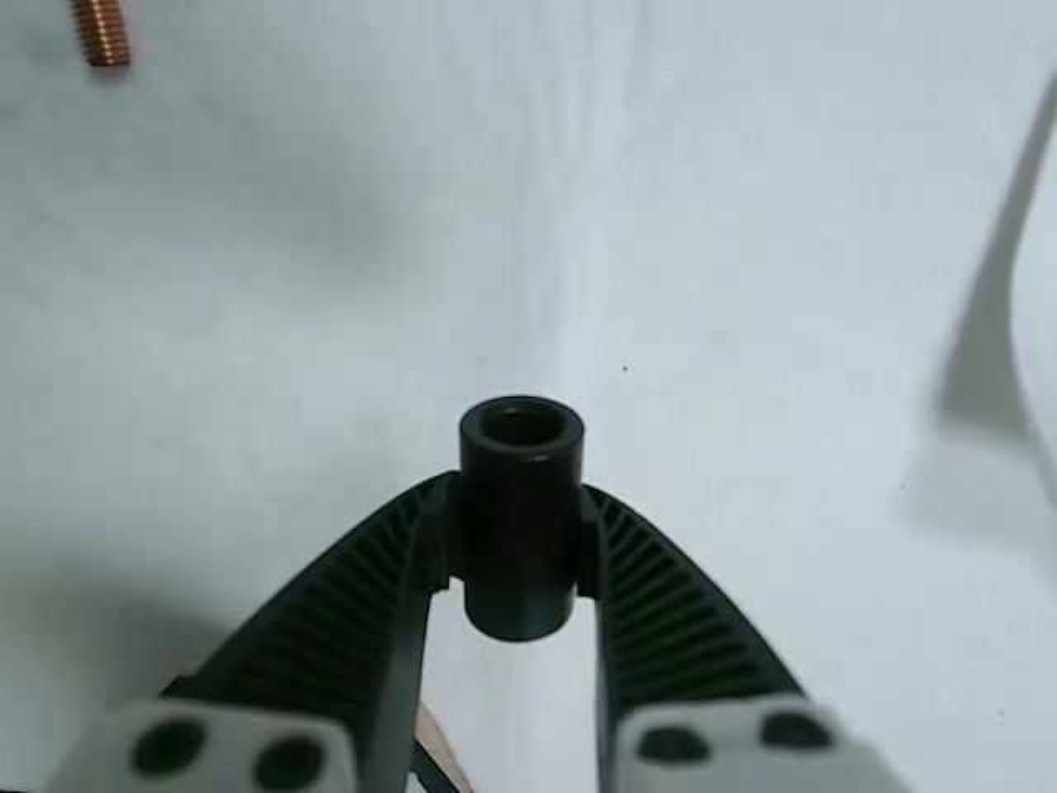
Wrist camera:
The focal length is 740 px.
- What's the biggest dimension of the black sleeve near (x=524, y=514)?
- 4.5 cm
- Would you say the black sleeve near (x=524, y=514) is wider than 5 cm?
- No
